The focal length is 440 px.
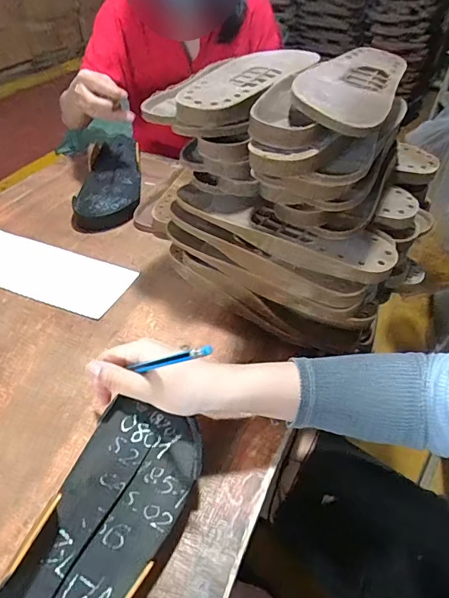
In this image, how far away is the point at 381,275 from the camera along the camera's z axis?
0.45 meters

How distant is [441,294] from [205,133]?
0.77m

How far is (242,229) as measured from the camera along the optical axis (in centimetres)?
48.7

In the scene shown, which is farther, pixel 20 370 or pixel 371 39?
pixel 371 39

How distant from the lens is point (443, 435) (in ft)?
1.26

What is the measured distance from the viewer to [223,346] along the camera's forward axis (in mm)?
532

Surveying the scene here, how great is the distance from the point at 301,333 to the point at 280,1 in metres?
2.50

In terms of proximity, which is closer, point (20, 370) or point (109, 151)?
point (20, 370)

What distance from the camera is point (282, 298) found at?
503 millimetres

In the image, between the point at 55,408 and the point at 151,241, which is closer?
the point at 55,408

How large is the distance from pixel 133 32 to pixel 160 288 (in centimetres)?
62.6

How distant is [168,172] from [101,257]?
0.28 meters

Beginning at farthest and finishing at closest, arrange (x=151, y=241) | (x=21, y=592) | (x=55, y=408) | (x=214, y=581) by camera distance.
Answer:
(x=151, y=241) → (x=55, y=408) → (x=214, y=581) → (x=21, y=592)

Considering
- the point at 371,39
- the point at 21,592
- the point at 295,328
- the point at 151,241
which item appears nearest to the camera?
the point at 21,592

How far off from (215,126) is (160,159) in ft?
1.53

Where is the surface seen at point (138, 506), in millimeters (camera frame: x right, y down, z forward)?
(-68, 164, 349)

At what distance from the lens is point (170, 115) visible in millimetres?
484

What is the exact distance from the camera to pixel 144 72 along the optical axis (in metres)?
0.99

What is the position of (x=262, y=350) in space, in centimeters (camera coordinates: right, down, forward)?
(4.5, 6.1, 52.0)

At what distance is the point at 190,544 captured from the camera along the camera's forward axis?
0.37m

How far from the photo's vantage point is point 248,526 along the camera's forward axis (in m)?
0.38

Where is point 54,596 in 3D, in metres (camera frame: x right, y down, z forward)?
(-0.115, 0.201, 0.299)

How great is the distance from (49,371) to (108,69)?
0.78 metres
